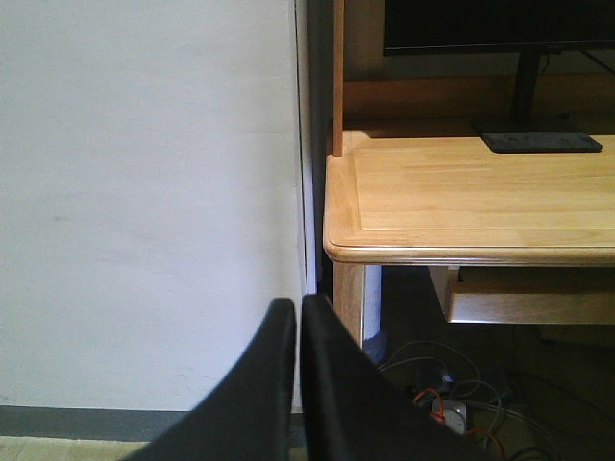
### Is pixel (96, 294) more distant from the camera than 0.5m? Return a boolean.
True

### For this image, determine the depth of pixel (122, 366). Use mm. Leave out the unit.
1082

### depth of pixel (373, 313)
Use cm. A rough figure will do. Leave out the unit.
132

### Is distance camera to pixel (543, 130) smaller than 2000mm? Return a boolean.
True

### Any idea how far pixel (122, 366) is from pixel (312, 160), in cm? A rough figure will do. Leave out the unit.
64

